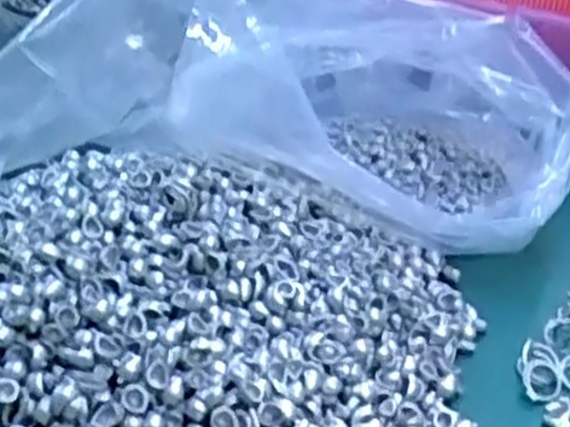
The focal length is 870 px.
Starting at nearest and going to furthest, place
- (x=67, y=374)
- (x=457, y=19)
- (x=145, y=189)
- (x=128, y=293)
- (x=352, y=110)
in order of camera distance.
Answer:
(x=67, y=374) < (x=128, y=293) < (x=145, y=189) < (x=457, y=19) < (x=352, y=110)

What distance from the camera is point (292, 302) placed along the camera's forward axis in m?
0.421

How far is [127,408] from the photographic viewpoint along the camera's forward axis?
363mm

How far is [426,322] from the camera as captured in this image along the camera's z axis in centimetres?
44.1

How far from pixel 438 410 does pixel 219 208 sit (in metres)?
0.151

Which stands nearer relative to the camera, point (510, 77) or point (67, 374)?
point (67, 374)

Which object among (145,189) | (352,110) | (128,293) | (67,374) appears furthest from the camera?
(352,110)

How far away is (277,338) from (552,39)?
0.324 metres

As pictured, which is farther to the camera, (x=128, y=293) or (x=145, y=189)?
(x=145, y=189)

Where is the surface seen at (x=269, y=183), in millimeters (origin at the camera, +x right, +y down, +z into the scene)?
(-8, -16, 487)

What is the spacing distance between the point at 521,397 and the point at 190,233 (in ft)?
0.596

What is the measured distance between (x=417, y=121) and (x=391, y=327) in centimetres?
20.5

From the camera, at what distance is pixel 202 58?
48.2cm

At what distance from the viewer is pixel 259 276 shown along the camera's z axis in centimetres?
42.6

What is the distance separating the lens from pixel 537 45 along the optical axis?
1.657 feet

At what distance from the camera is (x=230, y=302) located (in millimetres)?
418

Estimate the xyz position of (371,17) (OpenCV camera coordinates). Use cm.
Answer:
(5.0, -11.3, 50.0)

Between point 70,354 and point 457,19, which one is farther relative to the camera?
point 457,19

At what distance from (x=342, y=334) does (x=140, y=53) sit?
328 mm

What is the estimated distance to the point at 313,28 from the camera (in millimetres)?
497

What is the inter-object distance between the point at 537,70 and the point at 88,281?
27.6cm

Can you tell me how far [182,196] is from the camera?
452 millimetres

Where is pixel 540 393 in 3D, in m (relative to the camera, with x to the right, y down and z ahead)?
(0.124, 0.088, 0.415)
